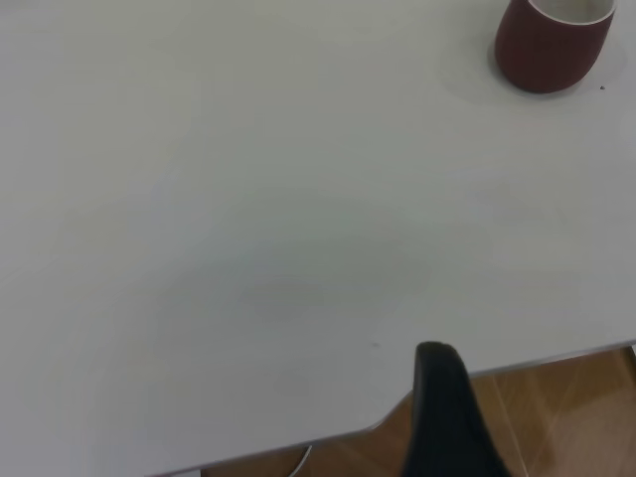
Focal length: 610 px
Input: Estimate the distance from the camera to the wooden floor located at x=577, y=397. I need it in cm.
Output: 133.6cm.
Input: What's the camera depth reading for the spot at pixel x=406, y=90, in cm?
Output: 59.6cm.
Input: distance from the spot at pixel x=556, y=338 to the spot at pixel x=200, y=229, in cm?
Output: 30.9cm.
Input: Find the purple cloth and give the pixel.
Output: I can't tell, because I don't see any purple cloth.
